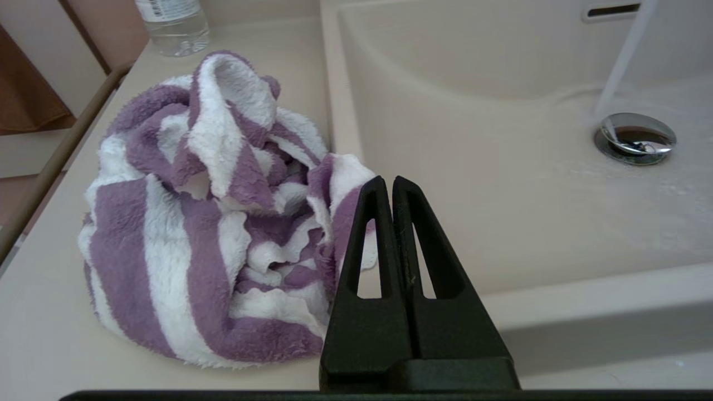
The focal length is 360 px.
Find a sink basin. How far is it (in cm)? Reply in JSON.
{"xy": [501, 184], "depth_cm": 32.2}
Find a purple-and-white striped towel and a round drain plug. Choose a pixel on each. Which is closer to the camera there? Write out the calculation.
Purple-and-white striped towel: at (211, 211), depth ≈ 20.3 cm
Round drain plug: at (635, 136), depth ≈ 34.3 cm
Comparison: 20.3 < 34.3
Closer: purple-and-white striped towel
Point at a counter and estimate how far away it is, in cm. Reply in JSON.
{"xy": [45, 334], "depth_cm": 19.7}
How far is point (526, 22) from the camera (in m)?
0.37
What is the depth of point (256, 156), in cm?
18.0
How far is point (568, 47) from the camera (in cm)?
38.1
